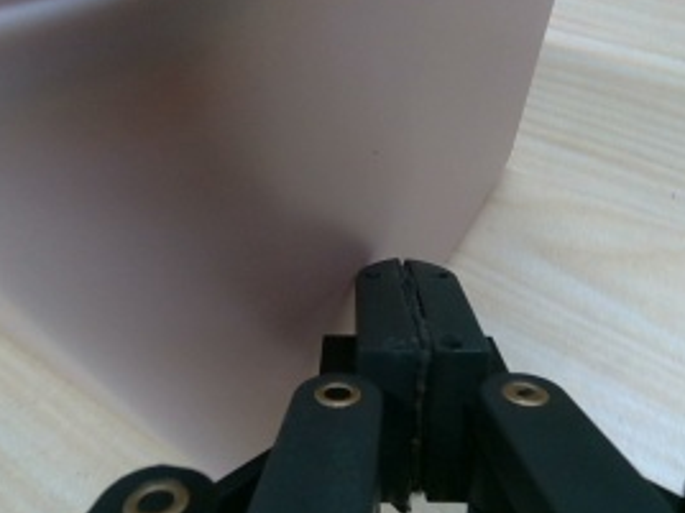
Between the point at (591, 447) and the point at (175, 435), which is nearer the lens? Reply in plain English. The nearer to the camera, of the point at (175, 435) and the point at (591, 447), is the point at (591, 447).
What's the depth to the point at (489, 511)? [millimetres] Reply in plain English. Relative to the camera, the point at (489, 511) sits at a depth of 72 millimeters.
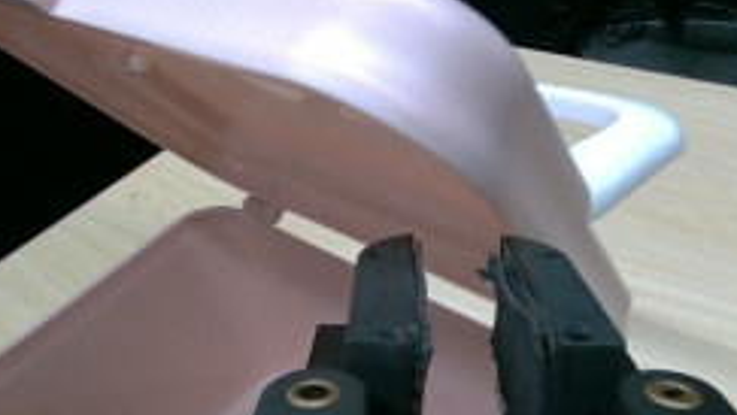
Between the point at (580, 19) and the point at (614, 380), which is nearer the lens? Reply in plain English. The nearer to the camera, of the point at (614, 380) and the point at (580, 19), is the point at (614, 380).
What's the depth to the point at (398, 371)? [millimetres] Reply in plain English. Relative to the camera, the point at (398, 371) sits at a depth of 74 millimeters.
